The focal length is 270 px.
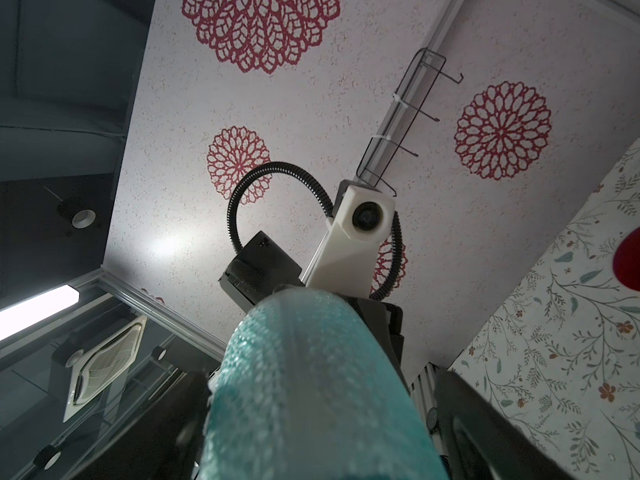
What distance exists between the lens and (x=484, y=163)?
0.54 meters

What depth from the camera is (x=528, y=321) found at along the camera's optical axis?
1.490 ft

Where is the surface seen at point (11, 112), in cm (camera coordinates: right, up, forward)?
(-207.6, 80.6, 180.3)

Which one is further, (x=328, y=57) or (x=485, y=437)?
(x=328, y=57)

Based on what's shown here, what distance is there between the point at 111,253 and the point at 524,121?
42.30 inches

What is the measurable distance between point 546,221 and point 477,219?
129mm

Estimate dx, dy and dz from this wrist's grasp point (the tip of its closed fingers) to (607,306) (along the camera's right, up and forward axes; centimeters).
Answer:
(37.8, -3.3, 25.5)

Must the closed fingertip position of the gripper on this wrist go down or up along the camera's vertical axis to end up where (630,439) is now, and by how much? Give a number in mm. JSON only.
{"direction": "down", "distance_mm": 140}

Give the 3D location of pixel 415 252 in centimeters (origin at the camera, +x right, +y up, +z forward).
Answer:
(21.9, -2.6, 61.3)

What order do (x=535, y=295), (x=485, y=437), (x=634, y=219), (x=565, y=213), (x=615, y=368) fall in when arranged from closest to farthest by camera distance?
1. (x=485, y=437)
2. (x=615, y=368)
3. (x=634, y=219)
4. (x=535, y=295)
5. (x=565, y=213)

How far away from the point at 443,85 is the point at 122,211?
84.5cm

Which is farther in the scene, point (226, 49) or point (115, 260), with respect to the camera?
point (115, 260)

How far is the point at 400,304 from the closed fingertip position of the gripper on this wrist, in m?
0.60

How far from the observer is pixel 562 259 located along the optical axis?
1.474ft

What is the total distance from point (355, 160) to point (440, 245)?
10.20 inches

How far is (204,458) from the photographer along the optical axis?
7.5 cm

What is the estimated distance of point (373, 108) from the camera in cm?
55.3

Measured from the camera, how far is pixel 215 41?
0.58 meters

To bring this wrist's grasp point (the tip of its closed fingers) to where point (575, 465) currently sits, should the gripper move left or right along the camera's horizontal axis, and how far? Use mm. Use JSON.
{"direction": "right", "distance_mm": 288}

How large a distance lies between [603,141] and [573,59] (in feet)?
0.50

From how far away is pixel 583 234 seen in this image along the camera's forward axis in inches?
17.10

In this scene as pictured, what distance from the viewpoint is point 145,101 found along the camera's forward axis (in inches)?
25.44

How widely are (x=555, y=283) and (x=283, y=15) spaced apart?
688 mm

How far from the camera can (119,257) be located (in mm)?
790

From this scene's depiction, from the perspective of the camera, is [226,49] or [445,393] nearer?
[445,393]

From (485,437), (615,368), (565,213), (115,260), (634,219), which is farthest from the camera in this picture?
(115,260)

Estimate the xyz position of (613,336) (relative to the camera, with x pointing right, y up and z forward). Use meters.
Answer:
(0.359, -0.111, 0.328)
